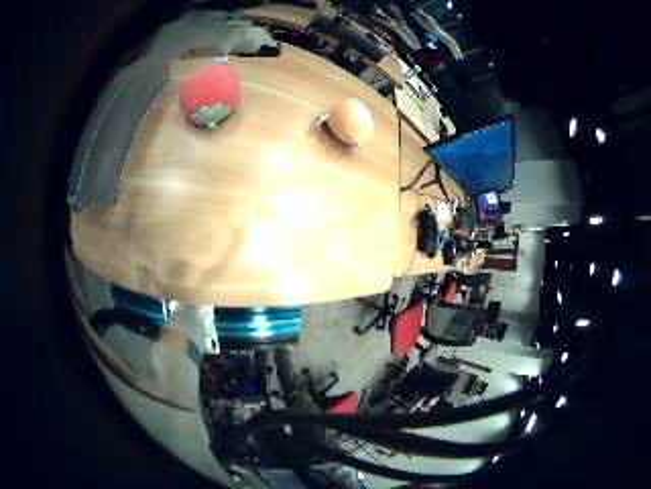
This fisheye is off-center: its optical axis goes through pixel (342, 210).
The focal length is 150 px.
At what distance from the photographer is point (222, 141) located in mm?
227

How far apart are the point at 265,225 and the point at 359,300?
1.35 m

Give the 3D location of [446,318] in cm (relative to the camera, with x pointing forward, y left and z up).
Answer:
(107.1, -98.6, -88.3)

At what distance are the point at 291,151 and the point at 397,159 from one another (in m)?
0.39

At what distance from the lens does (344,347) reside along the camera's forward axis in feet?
4.22

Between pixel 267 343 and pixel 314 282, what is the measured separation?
0.757ft

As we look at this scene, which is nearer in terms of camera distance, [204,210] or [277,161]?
[204,210]

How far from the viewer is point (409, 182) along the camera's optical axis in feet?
2.07

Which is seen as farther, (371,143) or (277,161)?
(371,143)

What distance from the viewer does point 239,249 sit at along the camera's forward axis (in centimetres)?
24.8

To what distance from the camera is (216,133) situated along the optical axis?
0.714ft

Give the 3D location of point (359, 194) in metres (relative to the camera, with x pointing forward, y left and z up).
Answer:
(0.409, -0.051, 0.078)

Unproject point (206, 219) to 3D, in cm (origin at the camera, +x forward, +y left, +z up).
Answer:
(21.6, 23.9, 0.8)

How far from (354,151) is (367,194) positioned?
5.04 inches

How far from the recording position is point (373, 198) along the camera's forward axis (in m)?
0.44

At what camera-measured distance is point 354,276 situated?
15.50 inches

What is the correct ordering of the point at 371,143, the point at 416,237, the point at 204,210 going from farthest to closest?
the point at 416,237
the point at 371,143
the point at 204,210

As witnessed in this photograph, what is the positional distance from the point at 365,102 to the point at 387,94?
663mm

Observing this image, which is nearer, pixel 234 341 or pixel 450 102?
pixel 234 341

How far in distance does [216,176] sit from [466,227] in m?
1.51

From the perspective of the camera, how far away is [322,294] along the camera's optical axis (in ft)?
1.11

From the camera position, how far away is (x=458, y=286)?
5.445ft

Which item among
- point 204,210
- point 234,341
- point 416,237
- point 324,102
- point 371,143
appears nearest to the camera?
point 204,210
